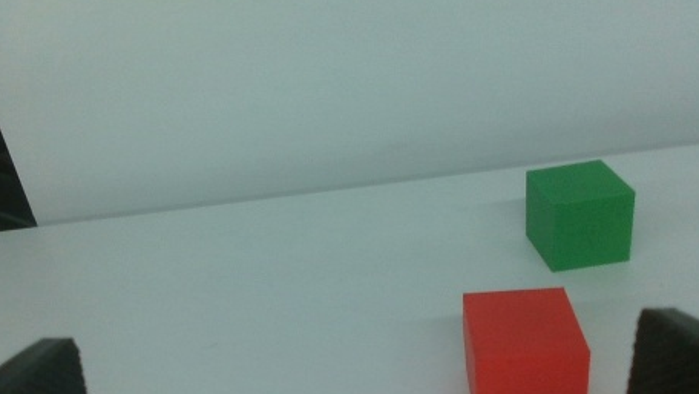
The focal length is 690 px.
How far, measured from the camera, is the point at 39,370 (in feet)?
0.33

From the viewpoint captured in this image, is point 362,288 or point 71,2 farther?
point 71,2

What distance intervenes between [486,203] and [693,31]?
0.23m

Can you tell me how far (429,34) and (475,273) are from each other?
218 mm

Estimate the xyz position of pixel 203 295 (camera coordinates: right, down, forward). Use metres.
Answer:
(-0.098, 0.066, 0.461)

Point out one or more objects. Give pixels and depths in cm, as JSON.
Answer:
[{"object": "green cube", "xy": [580, 213], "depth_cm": 42.6}, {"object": "red cube", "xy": [526, 362], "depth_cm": 30.4}]

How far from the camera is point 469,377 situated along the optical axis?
0.35m

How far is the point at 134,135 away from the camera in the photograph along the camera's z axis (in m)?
0.60

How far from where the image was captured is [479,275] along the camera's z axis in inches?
17.85

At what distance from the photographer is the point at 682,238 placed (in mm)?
469

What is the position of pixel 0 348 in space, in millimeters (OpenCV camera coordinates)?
(-221, 96, 435)

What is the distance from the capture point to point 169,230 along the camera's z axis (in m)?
0.55

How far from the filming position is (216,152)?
61.1 centimetres

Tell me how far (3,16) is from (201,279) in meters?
0.27

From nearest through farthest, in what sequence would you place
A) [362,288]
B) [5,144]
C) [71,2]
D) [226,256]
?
[362,288] → [226,256] → [71,2] → [5,144]

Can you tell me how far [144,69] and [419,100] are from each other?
0.759 feet

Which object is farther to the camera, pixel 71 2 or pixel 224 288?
pixel 71 2

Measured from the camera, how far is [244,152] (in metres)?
0.61
